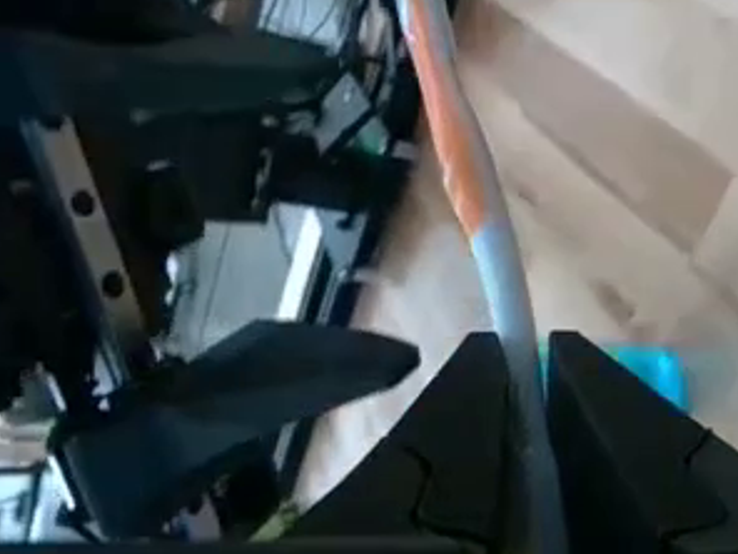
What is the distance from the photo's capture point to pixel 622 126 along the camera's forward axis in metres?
0.42

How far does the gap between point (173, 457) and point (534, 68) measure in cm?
38.3

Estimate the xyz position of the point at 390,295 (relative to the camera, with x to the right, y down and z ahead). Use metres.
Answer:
(0.020, 0.015, 0.674)

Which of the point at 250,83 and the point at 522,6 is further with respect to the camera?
the point at 522,6

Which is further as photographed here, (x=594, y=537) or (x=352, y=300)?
(x=352, y=300)

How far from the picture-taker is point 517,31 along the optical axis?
0.54 meters

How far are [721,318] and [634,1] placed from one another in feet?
0.62

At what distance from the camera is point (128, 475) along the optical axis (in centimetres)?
20.7

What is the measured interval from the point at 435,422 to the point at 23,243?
0.18 metres

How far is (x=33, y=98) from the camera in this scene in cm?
19.2

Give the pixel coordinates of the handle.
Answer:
[457, 153]

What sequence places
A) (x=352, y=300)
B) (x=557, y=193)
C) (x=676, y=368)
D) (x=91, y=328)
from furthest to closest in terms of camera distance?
(x=352, y=300) → (x=557, y=193) → (x=676, y=368) → (x=91, y=328)

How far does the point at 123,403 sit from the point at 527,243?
0.32 meters

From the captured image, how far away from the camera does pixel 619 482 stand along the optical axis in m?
0.07

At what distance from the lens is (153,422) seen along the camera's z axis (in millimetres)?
214

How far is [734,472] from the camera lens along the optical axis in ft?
0.21

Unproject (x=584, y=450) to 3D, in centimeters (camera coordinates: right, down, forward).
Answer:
(2.1, 1.7, 7.8)

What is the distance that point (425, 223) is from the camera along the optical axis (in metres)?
0.63
